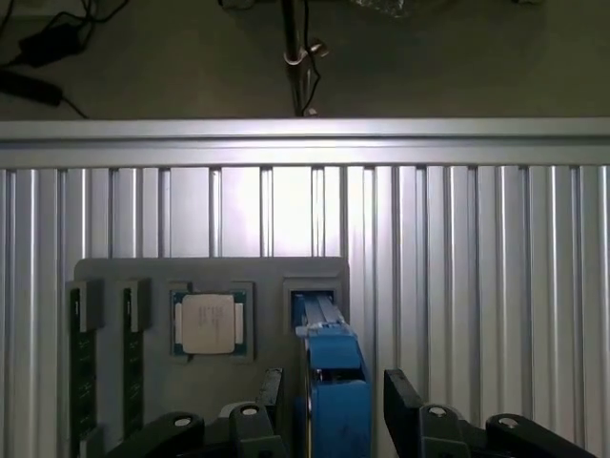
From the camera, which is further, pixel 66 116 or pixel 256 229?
pixel 66 116

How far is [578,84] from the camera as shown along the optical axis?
1102 mm

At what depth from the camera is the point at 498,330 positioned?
285 mm

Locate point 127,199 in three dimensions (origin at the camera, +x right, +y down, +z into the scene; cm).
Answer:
(-13.6, -2.6, 28.7)

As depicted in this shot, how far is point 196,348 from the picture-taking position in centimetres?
26.2

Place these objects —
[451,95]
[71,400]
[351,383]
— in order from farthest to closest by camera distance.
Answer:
[451,95], [71,400], [351,383]

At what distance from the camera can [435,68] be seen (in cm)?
109.7

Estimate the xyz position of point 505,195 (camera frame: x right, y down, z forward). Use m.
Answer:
(0.156, -0.030, 0.289)

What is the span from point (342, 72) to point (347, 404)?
1.108 metres

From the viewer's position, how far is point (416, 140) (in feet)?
0.953

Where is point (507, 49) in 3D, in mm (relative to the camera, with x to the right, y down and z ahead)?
(607, -550, 1108)

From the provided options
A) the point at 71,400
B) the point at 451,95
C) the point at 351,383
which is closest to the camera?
the point at 351,383

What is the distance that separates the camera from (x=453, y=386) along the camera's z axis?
11.14 inches

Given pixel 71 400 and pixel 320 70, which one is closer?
pixel 71 400

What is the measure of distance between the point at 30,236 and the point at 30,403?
0.127 m

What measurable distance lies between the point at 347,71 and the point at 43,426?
1072 mm

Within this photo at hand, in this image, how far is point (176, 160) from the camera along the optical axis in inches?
11.31

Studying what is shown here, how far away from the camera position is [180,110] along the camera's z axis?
3.659 ft

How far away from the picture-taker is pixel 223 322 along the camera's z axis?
0.262 metres

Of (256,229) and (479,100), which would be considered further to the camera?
(479,100)

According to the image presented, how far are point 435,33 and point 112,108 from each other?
0.987 m

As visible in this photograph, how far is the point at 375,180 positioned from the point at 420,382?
15.7 centimetres

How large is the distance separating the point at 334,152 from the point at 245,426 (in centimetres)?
23.0
